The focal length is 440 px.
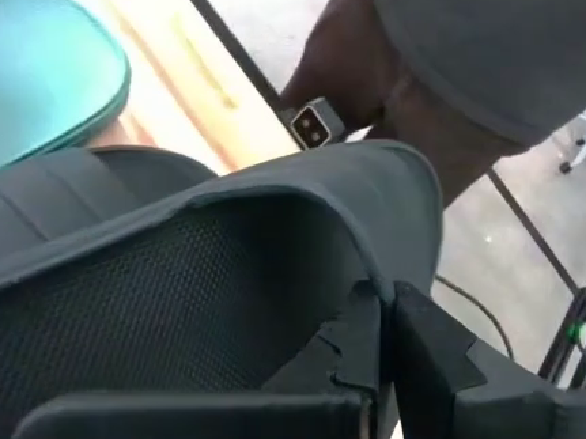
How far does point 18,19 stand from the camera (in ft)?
0.805

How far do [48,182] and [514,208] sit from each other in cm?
223.6

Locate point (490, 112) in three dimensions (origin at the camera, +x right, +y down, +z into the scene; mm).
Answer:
(301, -164, 640)

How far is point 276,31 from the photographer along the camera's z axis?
173.0 cm

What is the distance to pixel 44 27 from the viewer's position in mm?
248

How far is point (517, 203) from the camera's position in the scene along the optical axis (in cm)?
207.4

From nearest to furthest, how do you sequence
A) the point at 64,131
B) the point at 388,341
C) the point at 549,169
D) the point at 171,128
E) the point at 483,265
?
the point at 388,341 < the point at 64,131 < the point at 171,128 < the point at 483,265 < the point at 549,169

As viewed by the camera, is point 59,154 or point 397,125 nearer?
point 59,154

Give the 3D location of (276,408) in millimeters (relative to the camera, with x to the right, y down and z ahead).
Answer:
(-1, 14, 34)

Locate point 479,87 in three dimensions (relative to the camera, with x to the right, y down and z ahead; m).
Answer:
(0.274, -0.195, 0.620)

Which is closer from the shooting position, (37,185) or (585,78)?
(37,185)

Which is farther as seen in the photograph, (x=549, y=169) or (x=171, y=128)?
(x=549, y=169)

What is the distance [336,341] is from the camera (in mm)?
71

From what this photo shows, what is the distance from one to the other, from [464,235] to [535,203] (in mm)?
637

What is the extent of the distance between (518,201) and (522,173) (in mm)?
201

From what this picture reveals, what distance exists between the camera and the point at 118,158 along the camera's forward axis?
23.3 cm

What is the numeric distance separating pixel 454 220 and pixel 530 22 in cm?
137.1

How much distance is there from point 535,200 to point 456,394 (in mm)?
2436

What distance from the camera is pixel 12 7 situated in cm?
24.8

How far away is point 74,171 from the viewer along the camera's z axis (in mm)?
208

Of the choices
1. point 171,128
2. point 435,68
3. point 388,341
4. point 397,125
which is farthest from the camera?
point 397,125

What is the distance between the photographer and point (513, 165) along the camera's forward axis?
217.8 centimetres

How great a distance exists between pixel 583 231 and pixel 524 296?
0.769 m
